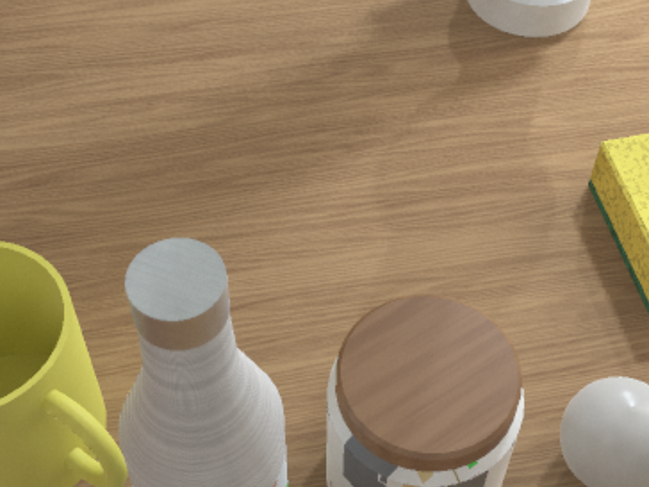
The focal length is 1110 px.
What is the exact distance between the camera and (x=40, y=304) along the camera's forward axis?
53.6 cm

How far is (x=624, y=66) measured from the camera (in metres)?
0.712

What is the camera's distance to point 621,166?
0.611 meters

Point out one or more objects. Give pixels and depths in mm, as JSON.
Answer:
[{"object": "ball", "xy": [619, 437], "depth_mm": 499}, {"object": "bottle", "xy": [204, 439], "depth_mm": 377}]

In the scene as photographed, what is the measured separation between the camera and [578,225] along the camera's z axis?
636mm

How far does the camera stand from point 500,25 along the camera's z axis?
723mm

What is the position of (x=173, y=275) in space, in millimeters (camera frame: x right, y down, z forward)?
(-45, 10, 335)

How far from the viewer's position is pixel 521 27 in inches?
28.23

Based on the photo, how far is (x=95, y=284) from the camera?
0.611 m

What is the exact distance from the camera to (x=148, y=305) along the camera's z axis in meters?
0.329

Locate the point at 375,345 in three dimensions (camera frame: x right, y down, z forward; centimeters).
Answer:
(2.2, 4.3, 46.8)
